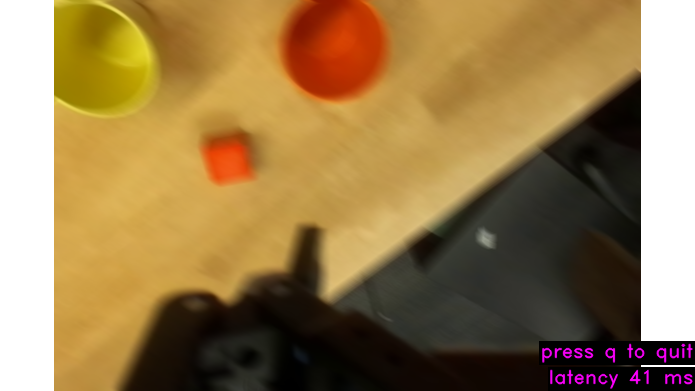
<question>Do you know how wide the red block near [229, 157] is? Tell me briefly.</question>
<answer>My estimate is 3.8 cm.</answer>
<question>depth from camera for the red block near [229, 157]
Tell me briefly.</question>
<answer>About 41.8 cm from the camera.</answer>
